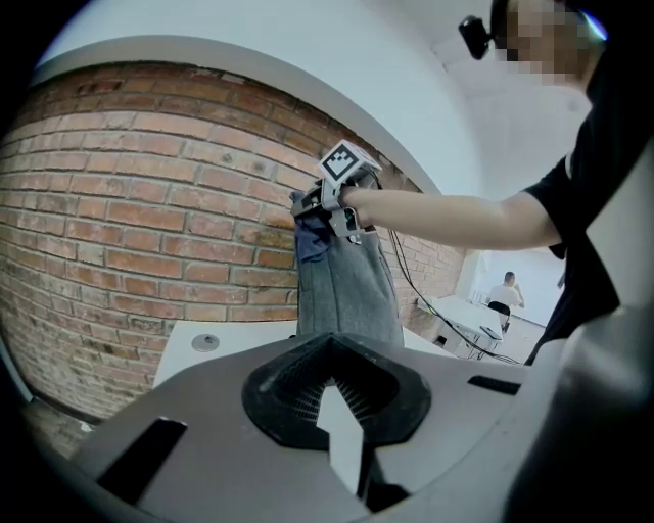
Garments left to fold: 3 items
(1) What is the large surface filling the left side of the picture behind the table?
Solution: A brick wall
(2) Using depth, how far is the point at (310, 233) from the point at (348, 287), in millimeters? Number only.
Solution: 138
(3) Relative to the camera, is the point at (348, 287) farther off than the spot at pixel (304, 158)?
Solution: Nope
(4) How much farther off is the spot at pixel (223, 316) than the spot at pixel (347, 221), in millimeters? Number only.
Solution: 108
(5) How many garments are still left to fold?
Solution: 3 items
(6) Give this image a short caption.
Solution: Holding up fabric by a brick wall
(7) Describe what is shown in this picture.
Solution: A fisheye view from a gripper shows a person in a dark short-sleeved top using a hand-worn device to hold up gray and blue fabric at a white table beside a brick wall.
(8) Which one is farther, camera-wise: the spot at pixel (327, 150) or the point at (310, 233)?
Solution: spot at pixel (327, 150)
